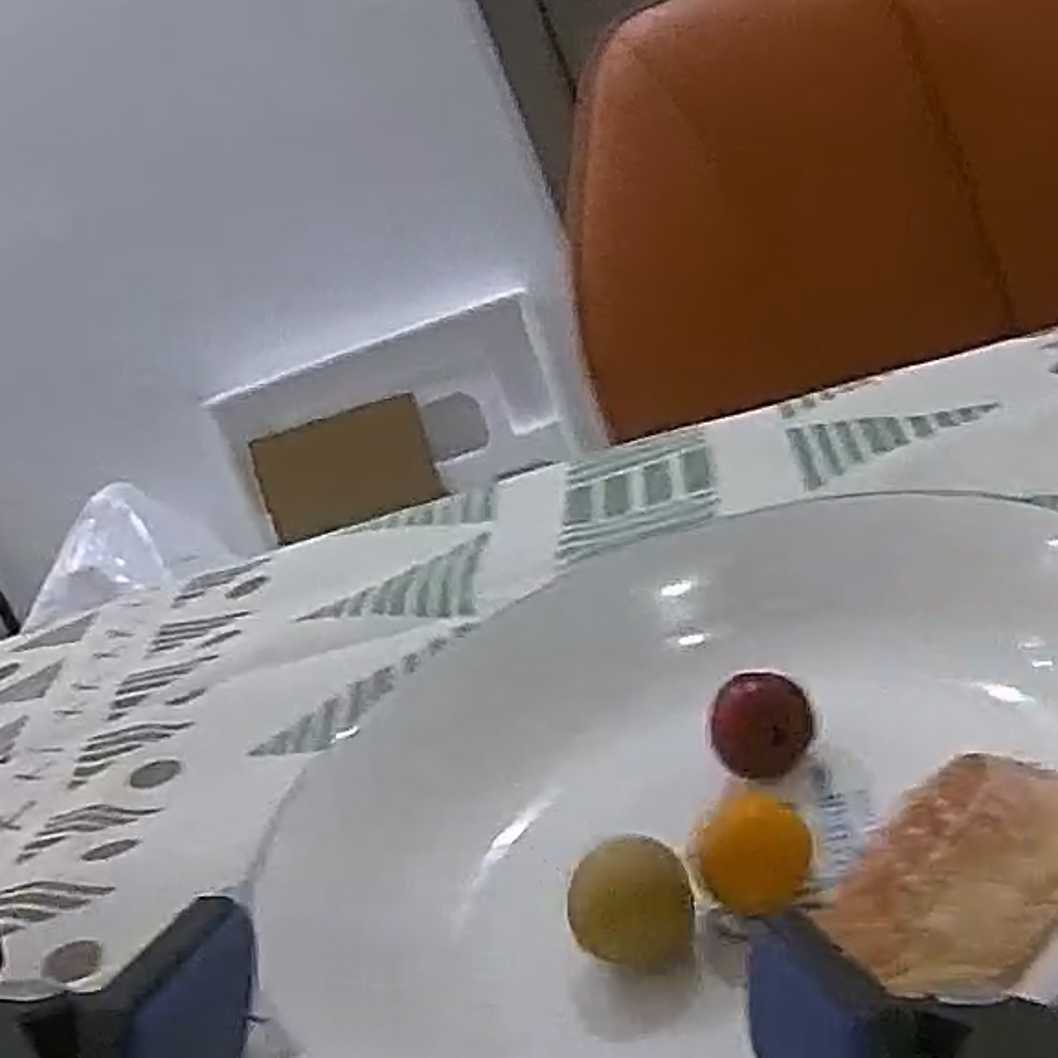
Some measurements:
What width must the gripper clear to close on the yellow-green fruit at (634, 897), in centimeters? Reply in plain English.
A gripper closing on the yellow-green fruit at (634, 897) needs an opening of about 2.5 centimeters.
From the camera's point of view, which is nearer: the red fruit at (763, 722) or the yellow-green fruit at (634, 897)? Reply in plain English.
Depth-wise, of the red fruit at (763, 722) and the yellow-green fruit at (634, 897), the nearer is the yellow-green fruit.
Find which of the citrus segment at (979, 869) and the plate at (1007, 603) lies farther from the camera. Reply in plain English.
Ranking the citrus segment at (979, 869) and the plate at (1007, 603) by depth, the farther comes out as the plate.
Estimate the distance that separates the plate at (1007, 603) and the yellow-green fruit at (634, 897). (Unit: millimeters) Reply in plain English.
A string stretched from the plate at (1007, 603) to the yellow-green fruit at (634, 897) would measure 115 millimeters.
